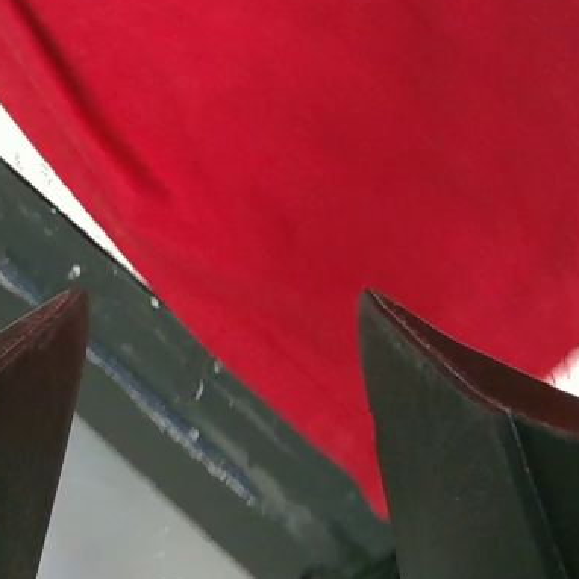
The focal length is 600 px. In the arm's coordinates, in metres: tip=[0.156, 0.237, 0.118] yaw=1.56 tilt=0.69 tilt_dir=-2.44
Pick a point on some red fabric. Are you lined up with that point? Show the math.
Red fabric: pixel (314, 78)
Going straight down, the gripper lands at: (348, 195)
Gap right in the image ≈ -0.016 m
Gap up in the image ≈ 0.044 m
Image right, in the arm's axes = (cos(yaw), sin(yaw)) = (cos(1.56), sin(1.56)) = (0.011, 1.000)
Image up, in the arm's axes = (-sin(yaw), cos(yaw)) = (-1.000, 0.011)
Move = gap right * image right + gap up * image up = -0.016 * (0.011, 1.000) + 0.044 * (-1.000, 0.011) = (-0.044, -0.016) m
Goal = tip + move = (0.156, 0.237) + (-0.044, -0.016) = (0.112, 0.221) m
Length of the move = sqrt((-0.044)^2 + (-0.016)^2) = 0.047 m
Lined up (within 0.02 m)? 0.047 >= 0.02, so no
